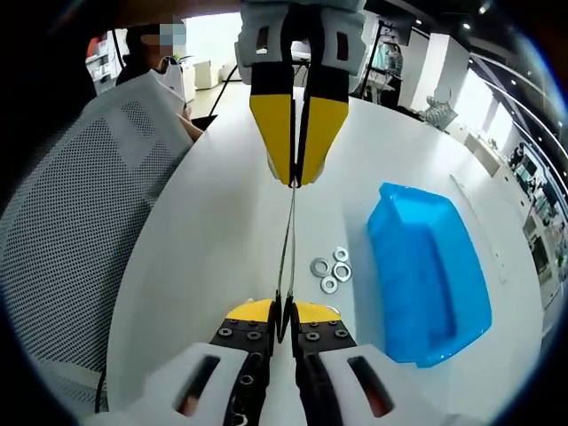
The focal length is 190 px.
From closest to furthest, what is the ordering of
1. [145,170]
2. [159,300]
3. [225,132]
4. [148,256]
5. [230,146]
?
[159,300] < [148,256] < [145,170] < [230,146] < [225,132]

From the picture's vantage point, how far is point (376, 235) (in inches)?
6.77

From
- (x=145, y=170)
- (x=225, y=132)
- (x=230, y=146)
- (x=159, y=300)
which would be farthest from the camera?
(x=225, y=132)

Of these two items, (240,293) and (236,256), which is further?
(236,256)

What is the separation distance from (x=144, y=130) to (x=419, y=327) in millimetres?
367

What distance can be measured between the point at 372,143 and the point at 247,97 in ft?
1.213

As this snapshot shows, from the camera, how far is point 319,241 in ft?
0.590

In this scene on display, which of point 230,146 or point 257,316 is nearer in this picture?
point 257,316

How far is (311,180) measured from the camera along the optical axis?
0.093m

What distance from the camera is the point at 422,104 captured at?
259.3 centimetres

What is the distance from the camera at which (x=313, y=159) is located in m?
0.087

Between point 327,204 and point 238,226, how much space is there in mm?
103

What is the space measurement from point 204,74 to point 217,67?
494 mm

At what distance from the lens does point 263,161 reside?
0.830 feet

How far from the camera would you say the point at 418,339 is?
0.080m

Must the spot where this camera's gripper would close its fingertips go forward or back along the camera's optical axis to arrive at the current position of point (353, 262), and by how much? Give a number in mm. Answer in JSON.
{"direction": "forward", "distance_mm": 43}

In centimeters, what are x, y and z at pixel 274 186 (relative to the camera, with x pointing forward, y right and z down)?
(22.2, -1.3, -3.6)

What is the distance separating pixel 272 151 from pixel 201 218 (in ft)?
0.427

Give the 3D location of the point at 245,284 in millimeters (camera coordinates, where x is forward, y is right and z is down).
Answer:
(146, -33, 56)

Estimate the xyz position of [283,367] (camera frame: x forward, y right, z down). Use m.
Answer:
(0.106, -0.001, 0.112)

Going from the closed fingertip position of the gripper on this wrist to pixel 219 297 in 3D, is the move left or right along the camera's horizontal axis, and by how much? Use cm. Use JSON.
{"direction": "left", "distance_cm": 5.7}

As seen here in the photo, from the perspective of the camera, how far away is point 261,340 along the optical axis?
65mm

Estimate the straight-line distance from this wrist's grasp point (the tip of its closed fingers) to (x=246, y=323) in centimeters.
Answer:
5.4

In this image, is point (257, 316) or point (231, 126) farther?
point (231, 126)

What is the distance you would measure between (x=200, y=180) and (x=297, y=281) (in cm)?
16.9

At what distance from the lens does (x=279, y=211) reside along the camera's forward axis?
19.8 centimetres

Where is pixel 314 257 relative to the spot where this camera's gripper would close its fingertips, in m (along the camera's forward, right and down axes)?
(0.043, 0.023, -0.024)
